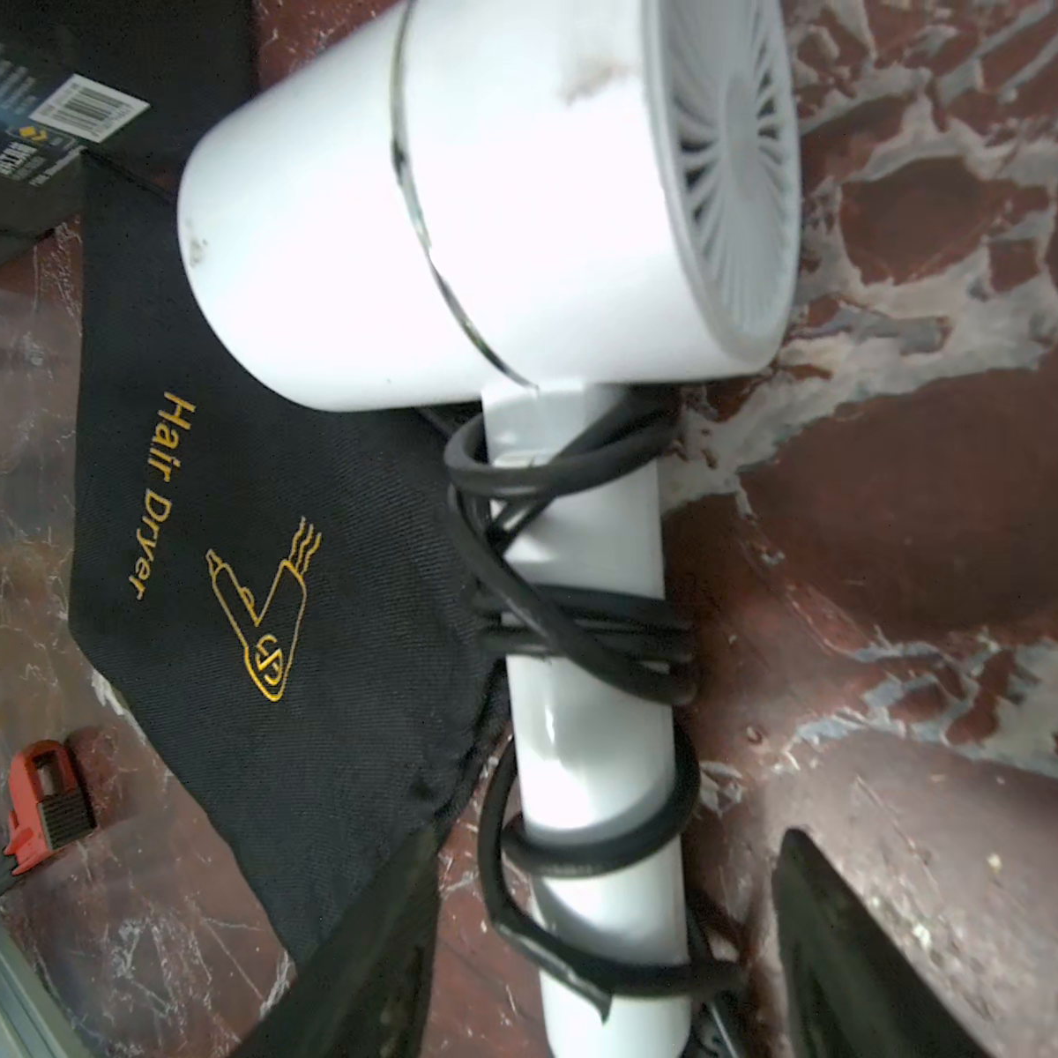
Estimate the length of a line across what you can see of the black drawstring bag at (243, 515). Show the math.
Physical size ≈ 23.8 cm
Opposite edges: (84, 282), (452, 820)
Size in the image = √((452 - 84)² + (820 - 282)²) = 652 px
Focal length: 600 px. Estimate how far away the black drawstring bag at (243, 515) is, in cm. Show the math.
Depth = focal length · physical size / size in the image = 600 · 23.8 / 652 = 21.9 cm
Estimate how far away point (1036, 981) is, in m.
0.110
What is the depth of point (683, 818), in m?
0.118
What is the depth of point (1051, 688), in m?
0.105
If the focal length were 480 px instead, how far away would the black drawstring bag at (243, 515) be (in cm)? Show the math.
Depth = focal length · physical size / size in the image = 480 · 23.8 / 652 = 17.5 cm
